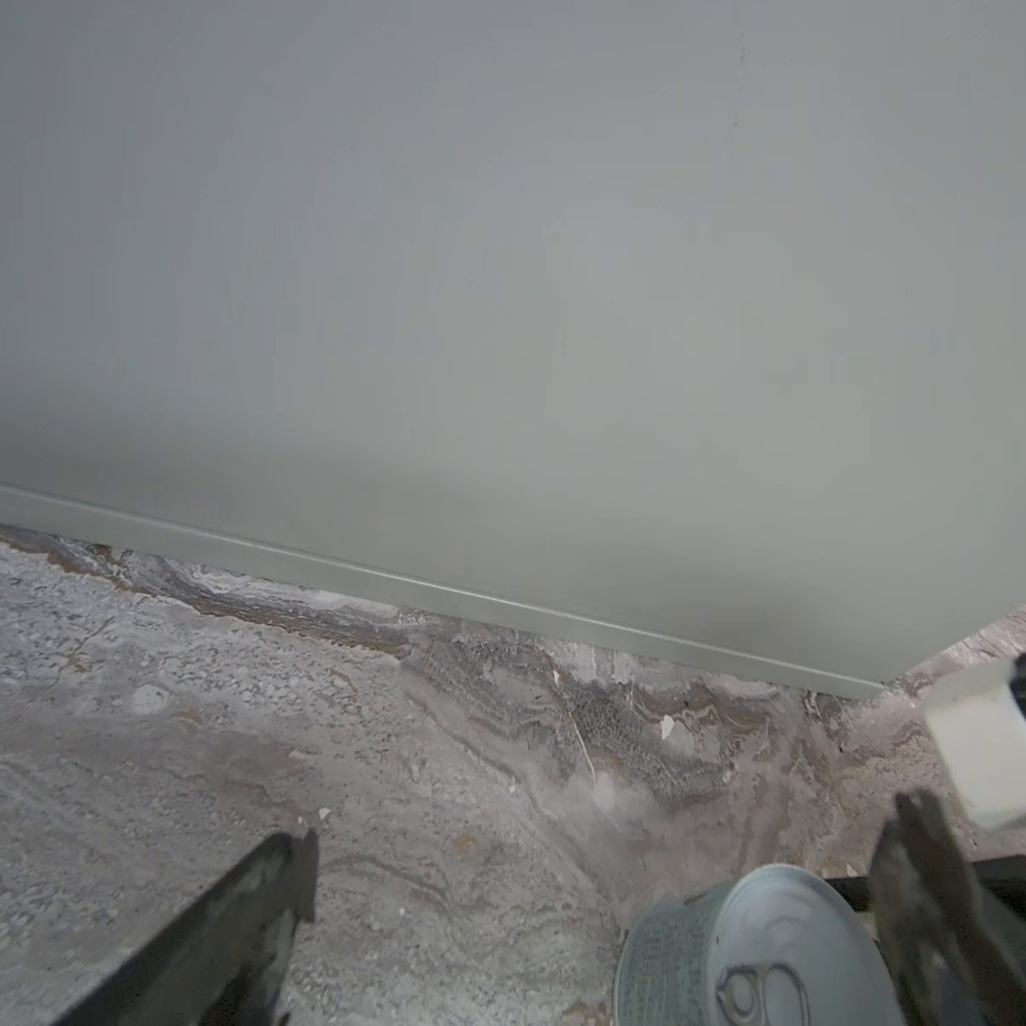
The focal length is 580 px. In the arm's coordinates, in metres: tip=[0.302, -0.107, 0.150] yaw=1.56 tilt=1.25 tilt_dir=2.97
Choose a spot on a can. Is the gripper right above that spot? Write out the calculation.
Can: at (757, 952)
Spot straight below the gripper: (397, 981)
Gap right in the picture ~ 0.100 m
Gap up in the picture ~ 0.004 m
Picture right, in the arm's axes = (cos(yaw), sin(yaw)) = (cos(1.56), sin(1.56)) = (0.011, 1.000)
Picture up, in the arm's axes = (-sin(yaw), cos(yaw)) = (-1.000, 0.011)
Move = gap right * picture right + gap up * picture up = 0.100 * (0.011, 1.000) + 0.004 * (-1.000, 0.011) = (-0.003, 0.100) m
New position = tip + move = (0.302, -0.107) + (-0.003, 0.100) = (0.299, -0.007) m
Length of the move = sqrt((-0.003)**2 + 0.100**2) = 0.100 m
Lined up (within 0.02 m)? 0.100 >= 0.02, so no
